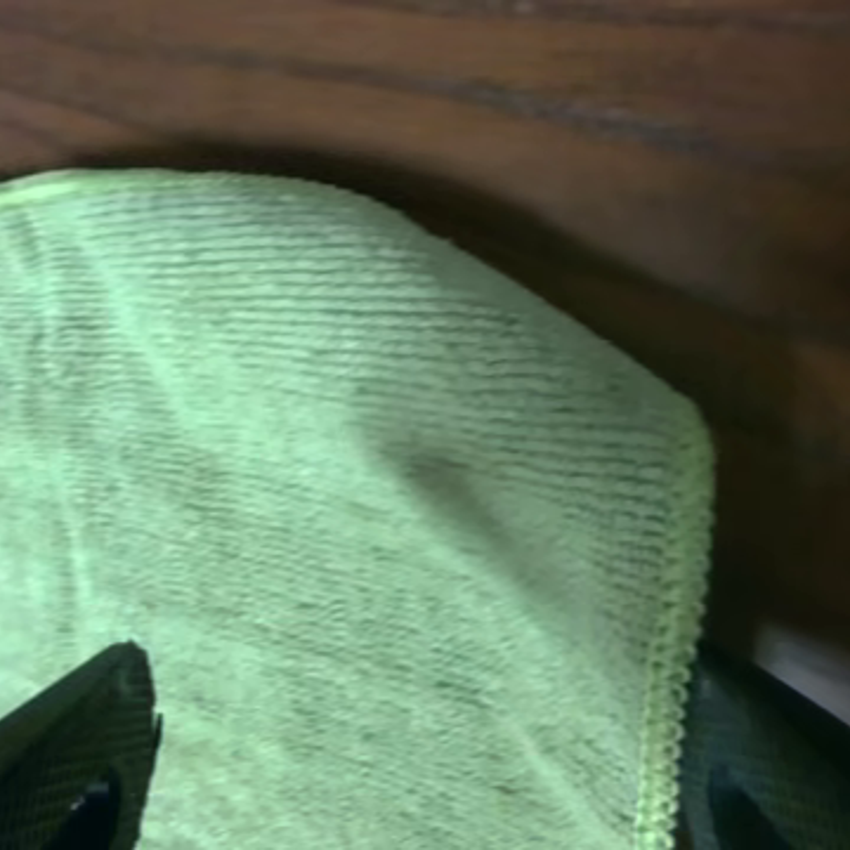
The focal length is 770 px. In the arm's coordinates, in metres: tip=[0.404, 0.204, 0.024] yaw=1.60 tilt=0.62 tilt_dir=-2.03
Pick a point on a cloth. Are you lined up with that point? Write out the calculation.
Cloth: at (182, 421)
Spot straight below the gripper: (508, 619)
Error right in the image ≈ -0.074 m
Error up in the image ≈ 0.025 m
Image right, in the arm's axes = (cos(yaw), sin(yaw)) = (cos(1.60), sin(1.60)) = (-0.029, 1.000)
Image up, in the arm's axes = (-sin(yaw), cos(yaw)) = (-1.000, -0.029)
Move = error right × image right + error up × image up = -0.074 × (-0.029, 1.000) + 0.025 × (-1.000, -0.029) = (-0.023, -0.075) m
New position = tip + move = (0.404, 0.204) + (-0.023, -0.075) = (0.381, 0.129) m
Distance to move = √((-0.023)² + (-0.075)²) = 0.078 m
Lined up (within 0.02 m)? 0.078 ≥ 0.02, so no
